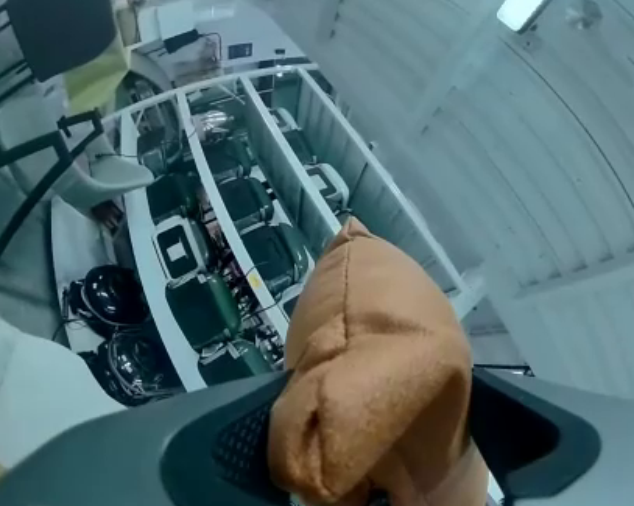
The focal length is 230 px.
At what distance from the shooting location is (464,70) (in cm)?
131.0

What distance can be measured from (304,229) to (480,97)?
5.519ft

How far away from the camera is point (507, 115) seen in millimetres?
1186

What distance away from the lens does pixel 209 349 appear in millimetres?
960

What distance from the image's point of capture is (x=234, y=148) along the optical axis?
4.575ft

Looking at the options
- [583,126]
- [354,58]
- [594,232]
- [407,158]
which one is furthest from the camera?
[354,58]

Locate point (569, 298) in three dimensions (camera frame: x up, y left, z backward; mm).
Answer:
(-384, -2043, -1193)

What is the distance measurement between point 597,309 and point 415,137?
2.309m

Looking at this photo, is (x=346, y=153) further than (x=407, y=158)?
No

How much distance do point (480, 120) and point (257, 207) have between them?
5.747ft

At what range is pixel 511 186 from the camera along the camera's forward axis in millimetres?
1383

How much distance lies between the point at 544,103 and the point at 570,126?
0.786 feet

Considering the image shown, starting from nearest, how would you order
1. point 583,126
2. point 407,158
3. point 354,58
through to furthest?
point 583,126
point 407,158
point 354,58

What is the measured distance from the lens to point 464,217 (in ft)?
5.974

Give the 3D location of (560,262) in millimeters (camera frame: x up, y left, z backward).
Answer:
(-65, -1867, -1197)

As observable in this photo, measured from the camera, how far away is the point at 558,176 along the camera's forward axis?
1010 mm

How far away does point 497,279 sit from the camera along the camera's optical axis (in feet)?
5.392

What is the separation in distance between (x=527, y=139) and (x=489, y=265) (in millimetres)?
1109

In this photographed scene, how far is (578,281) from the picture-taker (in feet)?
3.209

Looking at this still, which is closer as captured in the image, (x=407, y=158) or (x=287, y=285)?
(x=287, y=285)

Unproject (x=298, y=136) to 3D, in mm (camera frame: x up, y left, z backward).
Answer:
(741, 145, -1459)

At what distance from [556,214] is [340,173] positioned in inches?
65.62

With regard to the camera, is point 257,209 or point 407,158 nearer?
point 257,209
